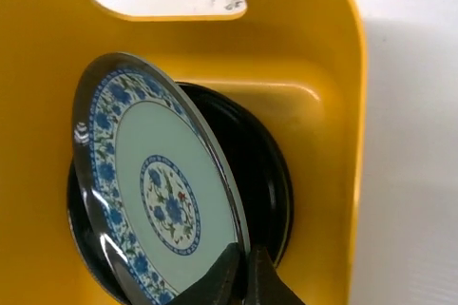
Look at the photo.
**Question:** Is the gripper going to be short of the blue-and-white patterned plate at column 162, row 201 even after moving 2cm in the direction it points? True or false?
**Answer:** True

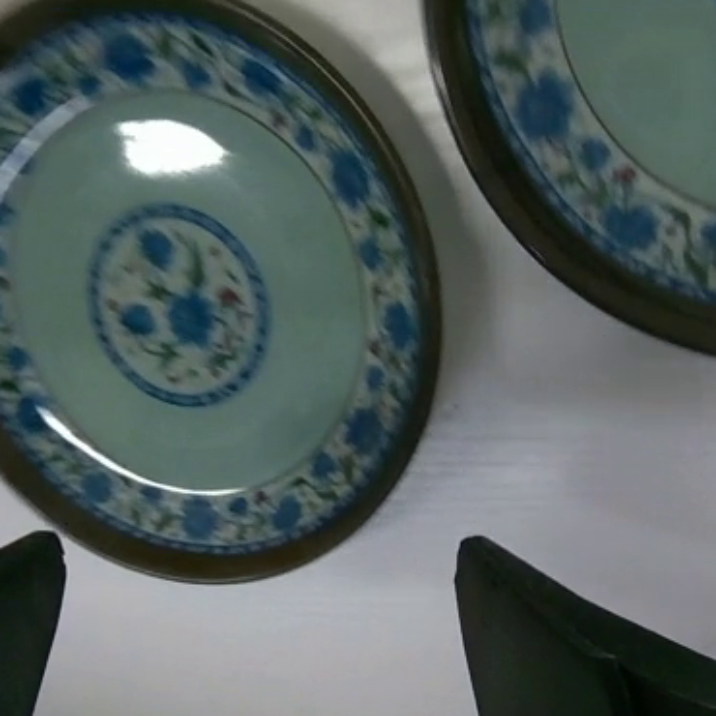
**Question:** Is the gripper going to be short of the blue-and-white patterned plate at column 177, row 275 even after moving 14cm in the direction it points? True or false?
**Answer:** False

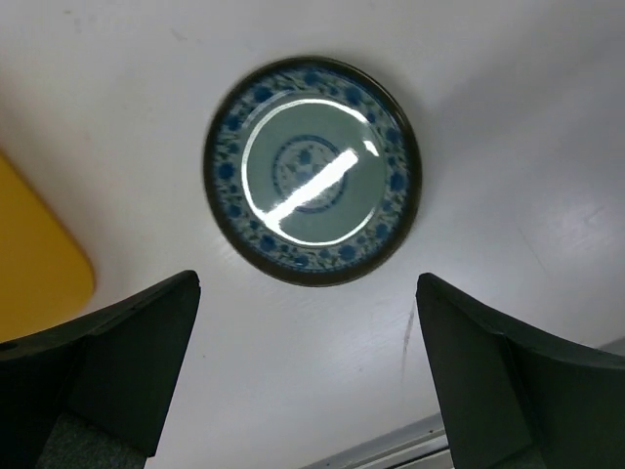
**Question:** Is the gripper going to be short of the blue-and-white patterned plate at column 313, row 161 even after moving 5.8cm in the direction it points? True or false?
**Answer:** True

